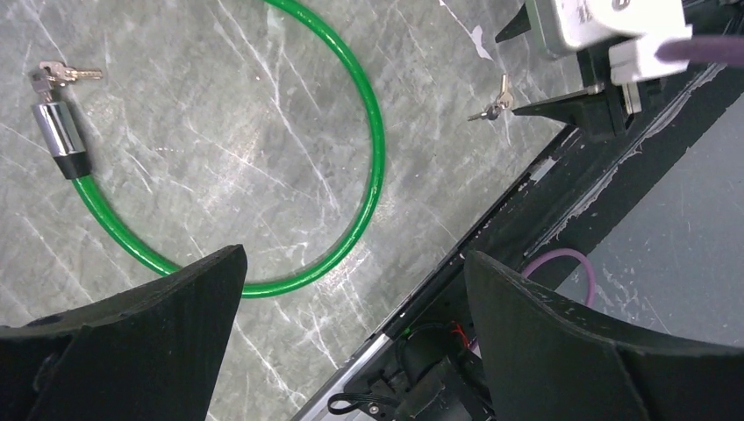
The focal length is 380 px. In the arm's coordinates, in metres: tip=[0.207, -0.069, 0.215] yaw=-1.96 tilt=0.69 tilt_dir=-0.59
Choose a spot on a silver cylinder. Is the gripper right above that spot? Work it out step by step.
Silver cylinder: pixel (53, 116)
Where the gripper would land: (328, 183)
Offset right in the picture ≈ -0.207 m
Offset up in the picture ≈ 0.058 m
Picture right, in the arm's axes = (cos(yaw), sin(yaw)) = (cos(-1.96), sin(-1.96)) = (-0.379, -0.925)
Picture up, in the arm's axes = (-sin(yaw), cos(yaw)) = (0.925, -0.379)
Move = offset right × picture right + offset up × picture up = -0.207 × (-0.379, -0.925) + 0.058 × (0.925, -0.379) = (0.132, 0.169) m
New position = tip + move = (0.207, -0.069) + (0.132, 0.169) = (0.339, 0.100) m
Distance to move = √(0.132² + 0.169²) = 0.214 m
Lined up (within 0.02 m)? 0.214 ≥ 0.02, so no
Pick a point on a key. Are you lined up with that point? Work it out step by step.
Key: pixel (66, 74)
Where the gripper would land: (328, 183)
Offset right in the picture ≈ -0.202 m
Offset up in the picture ≈ 0.089 m
Picture right, in the arm's axes = (cos(yaw), sin(yaw)) = (cos(-1.96), sin(-1.96)) = (-0.379, -0.925)
Picture up, in the arm's axes = (-sin(yaw), cos(yaw)) = (0.925, -0.379)
Move = offset right × picture right + offset up × picture up = -0.202 × (-0.379, -0.925) + 0.089 × (0.925, -0.379) = (0.159, 0.153) m
New position = tip + move = (0.207, -0.069) + (0.159, 0.153) = (0.366, 0.084) m
Distance to move = √(0.159² + 0.153²) = 0.221 m
Lined up (within 0.02 m)? 0.221 ≥ 0.02, so no
